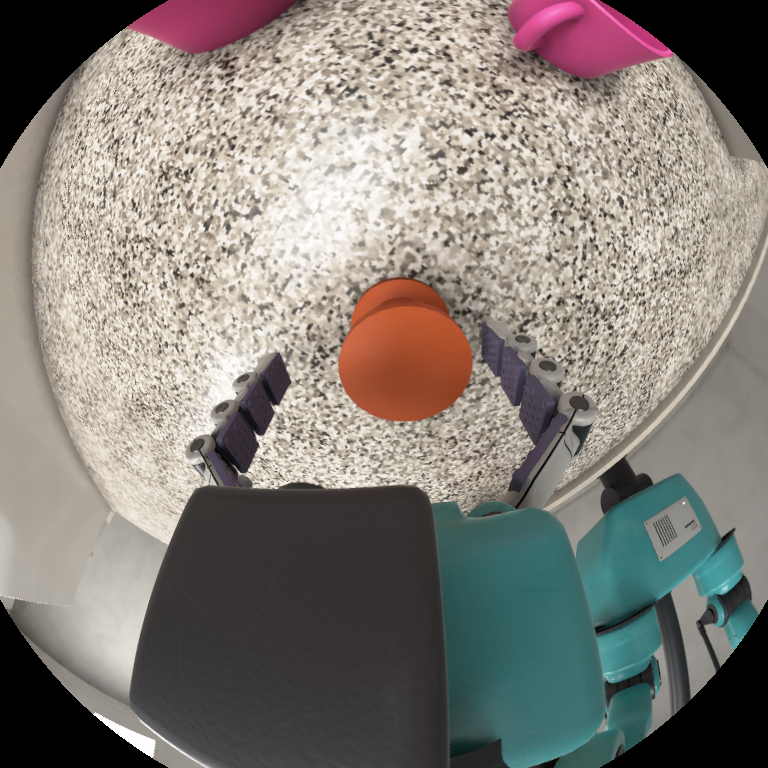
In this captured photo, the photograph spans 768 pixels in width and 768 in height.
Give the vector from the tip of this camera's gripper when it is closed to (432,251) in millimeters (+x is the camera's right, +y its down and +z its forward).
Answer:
(33, -66, 4)

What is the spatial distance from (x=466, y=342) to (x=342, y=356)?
2.36 inches

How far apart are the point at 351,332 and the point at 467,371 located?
6.1 cm

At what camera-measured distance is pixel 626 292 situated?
15.3 centimetres

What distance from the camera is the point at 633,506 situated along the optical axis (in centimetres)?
34.1

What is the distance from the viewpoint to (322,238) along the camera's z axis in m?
0.147

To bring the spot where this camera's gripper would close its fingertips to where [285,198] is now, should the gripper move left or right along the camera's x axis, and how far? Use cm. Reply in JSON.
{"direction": "left", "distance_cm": 6.0}

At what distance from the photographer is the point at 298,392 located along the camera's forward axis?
21.8cm

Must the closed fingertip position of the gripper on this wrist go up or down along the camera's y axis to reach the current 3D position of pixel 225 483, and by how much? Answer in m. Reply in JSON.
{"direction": "down", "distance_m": 0.050}

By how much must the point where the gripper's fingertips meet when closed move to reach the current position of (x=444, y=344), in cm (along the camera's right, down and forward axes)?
(3.1, -0.1, -2.6)

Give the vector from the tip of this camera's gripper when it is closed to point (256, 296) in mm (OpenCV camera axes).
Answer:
(-89, -45, 20)

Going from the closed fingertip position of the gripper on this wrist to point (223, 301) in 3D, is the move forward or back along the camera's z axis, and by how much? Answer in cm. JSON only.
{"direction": "forward", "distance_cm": 2.0}

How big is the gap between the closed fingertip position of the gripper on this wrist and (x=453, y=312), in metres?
0.066

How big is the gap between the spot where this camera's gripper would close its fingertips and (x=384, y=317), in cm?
3.5

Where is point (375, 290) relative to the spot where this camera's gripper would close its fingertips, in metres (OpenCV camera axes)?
(-0.003, -0.041, 0.011)

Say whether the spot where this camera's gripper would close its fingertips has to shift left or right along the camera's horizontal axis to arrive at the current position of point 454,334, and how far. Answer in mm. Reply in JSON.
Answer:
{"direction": "right", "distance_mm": 35}

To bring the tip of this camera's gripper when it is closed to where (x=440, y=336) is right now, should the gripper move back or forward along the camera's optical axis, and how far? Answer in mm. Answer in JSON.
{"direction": "back", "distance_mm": 28}

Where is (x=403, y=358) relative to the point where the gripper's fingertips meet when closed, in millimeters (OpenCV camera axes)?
(12, 6, -21)

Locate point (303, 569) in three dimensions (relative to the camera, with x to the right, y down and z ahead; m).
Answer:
(-0.007, 0.016, 0.018)

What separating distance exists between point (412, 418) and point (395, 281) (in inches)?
3.31
